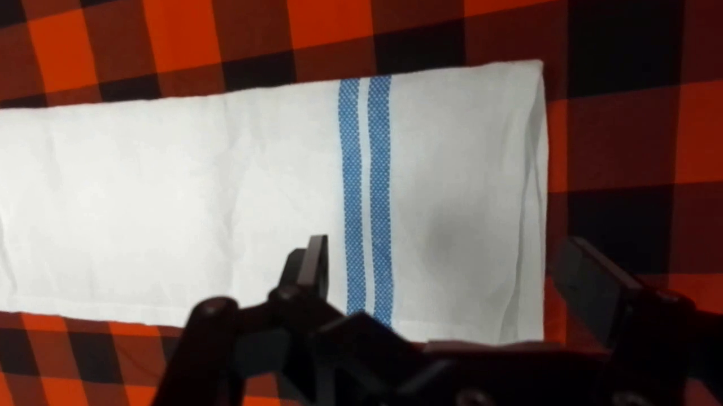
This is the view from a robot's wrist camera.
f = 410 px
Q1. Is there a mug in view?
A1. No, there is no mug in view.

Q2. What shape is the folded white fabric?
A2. It is a long rectangle.

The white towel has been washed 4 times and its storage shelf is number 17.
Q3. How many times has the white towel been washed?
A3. 4 times

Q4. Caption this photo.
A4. Folded striped towel on checked fabric beneath a gripper

Q5. Looking at this photo, what's the depth of the cloth seen at (164, 203), in mm?
A5. Depth: 244 mm.

